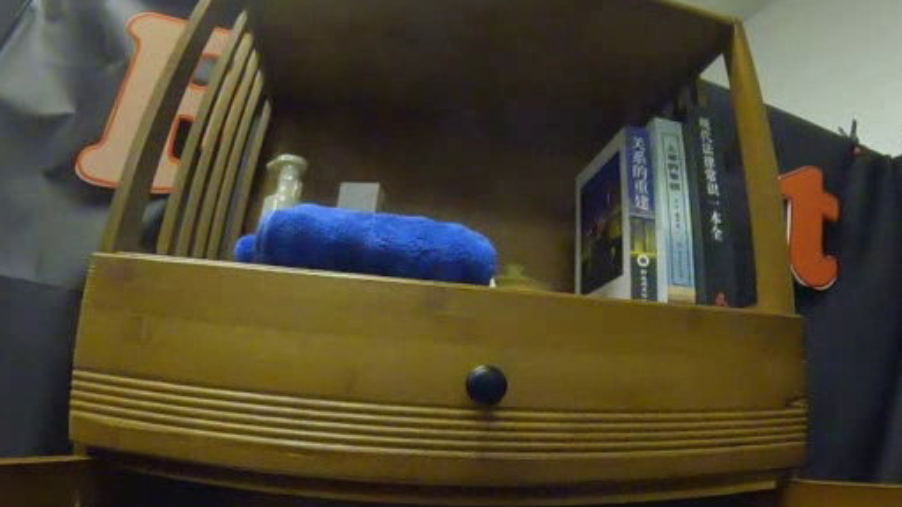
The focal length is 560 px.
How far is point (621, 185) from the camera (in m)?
0.610
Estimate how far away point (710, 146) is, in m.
0.576
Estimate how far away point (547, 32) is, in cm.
62.1
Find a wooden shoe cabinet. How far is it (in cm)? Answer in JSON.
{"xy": [439, 407], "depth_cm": 33.9}
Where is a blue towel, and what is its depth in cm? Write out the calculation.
Location: (369, 242)
Edge pixels: (256, 231), (495, 254)
Span in pixels = sqrt((495 - 256)^2 + (254 - 231)^2) = 240 px
True span ≈ 17.9 cm
Depth = focal length * true span / span in pixels = 560 * 17.9 / 240 = 41.8 cm
